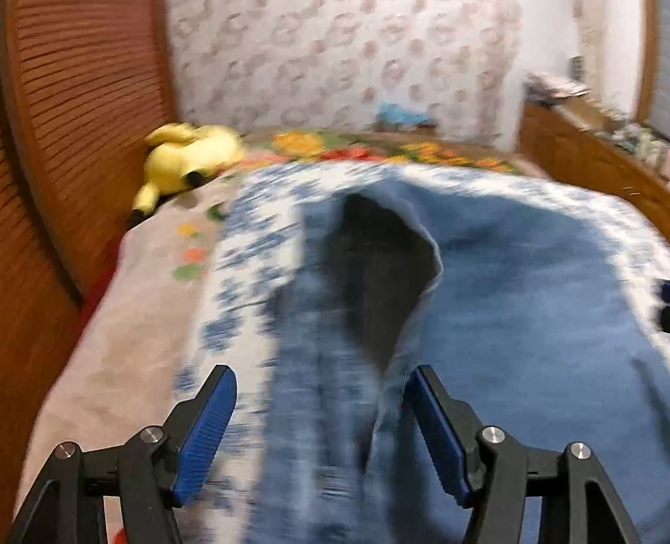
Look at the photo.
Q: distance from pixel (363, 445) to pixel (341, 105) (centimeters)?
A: About 198cm.
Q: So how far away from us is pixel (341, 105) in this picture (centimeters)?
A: About 177cm.
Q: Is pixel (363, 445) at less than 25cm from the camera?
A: Yes.
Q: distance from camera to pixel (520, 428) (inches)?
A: About 4in.
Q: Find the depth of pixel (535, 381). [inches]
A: About 5in.
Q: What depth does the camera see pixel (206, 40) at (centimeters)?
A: About 141cm.
